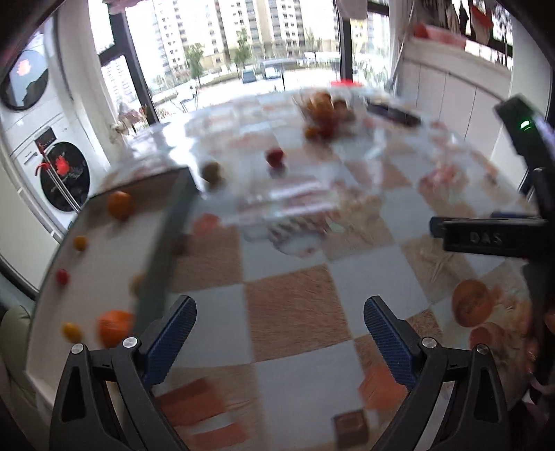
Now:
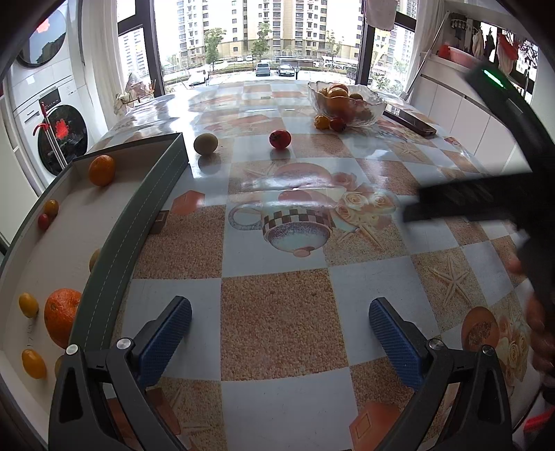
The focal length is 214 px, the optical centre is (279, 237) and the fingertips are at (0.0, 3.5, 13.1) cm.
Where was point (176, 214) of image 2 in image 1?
[196, 235]
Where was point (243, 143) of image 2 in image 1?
[242, 163]
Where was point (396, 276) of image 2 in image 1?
[386, 262]
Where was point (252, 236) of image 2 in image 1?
[262, 245]
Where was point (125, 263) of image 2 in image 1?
[159, 283]
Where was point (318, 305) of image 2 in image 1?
[323, 294]
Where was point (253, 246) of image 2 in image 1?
[264, 254]
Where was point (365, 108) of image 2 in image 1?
[348, 111]
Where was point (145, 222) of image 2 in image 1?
[170, 246]
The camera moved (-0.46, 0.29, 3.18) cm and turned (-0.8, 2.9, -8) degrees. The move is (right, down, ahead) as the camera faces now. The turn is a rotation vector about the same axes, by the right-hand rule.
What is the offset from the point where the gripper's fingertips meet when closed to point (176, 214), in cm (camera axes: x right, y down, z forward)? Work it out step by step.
In image 1: (196, 235)
Lens distortion: small
Corrected for the turn = (196, 235) rotated by (0.8, -2.9, 8) degrees = (185, 219)
Disparity in x = 185 − 176 = 9 px, too small to triangulate
Depth ≈ 15.7 cm
Right of the camera ≈ -8.2 cm
Down from the camera ≈ -1.8 cm
From the fingertips = (right, down, depth) − fingertips = (-8.2, -1.8, 15.7) − (0.0, 3.5, 13.1) = (-8.2, -5.3, 2.6) cm
Would the fingertips close on that exact spot? no
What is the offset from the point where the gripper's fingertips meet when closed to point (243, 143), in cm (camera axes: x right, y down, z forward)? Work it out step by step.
In image 1: (242, 163)
Lens distortion: too large to triangulate
Depth ≈ 22.9 cm
Right of the camera ≈ -4.2 cm
Down from the camera ≈ -10.8 cm
From the fingertips = (right, down, depth) − fingertips = (-4.2, -10.8, 22.9) − (0.0, 3.5, 13.1) = (-4.2, -14.3, 9.8) cm
Would the fingertips close on that exact spot? no
